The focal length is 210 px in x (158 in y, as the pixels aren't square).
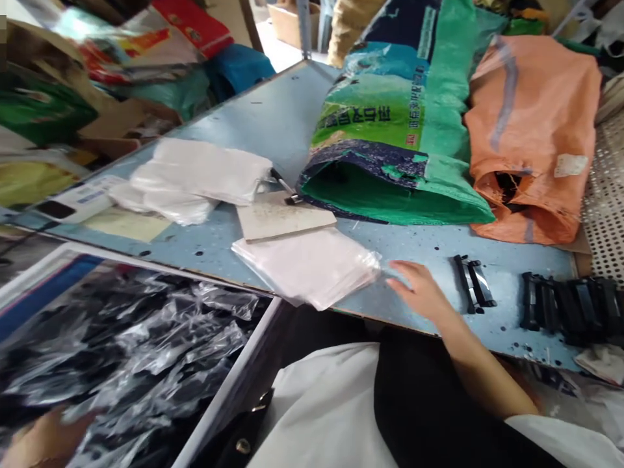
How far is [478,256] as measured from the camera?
0.424 m

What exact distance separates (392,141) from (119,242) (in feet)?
2.191

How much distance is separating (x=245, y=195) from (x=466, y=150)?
1.806 feet

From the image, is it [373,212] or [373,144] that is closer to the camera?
[373,144]

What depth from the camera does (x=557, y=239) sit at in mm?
407

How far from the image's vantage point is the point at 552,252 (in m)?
0.405

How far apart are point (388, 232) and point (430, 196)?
0.216 meters

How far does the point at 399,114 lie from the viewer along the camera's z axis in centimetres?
49.1

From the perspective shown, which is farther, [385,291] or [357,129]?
[357,129]

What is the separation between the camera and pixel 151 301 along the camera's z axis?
2.736 ft

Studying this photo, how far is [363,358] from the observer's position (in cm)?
38.2

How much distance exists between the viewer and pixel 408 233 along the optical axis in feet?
1.559

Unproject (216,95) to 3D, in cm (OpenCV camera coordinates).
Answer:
(-55.9, -115.1, 153.5)

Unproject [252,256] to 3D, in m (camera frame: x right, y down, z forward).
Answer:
(-0.112, 0.060, 0.471)

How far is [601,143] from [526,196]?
1.182 ft

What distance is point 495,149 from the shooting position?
0.432 m

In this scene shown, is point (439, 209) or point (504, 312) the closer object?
point (504, 312)

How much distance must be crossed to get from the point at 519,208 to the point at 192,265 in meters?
0.872

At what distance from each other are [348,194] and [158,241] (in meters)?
0.423

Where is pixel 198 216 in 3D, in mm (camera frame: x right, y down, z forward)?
(-229, -50, 537)

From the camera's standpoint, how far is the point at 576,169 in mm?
362
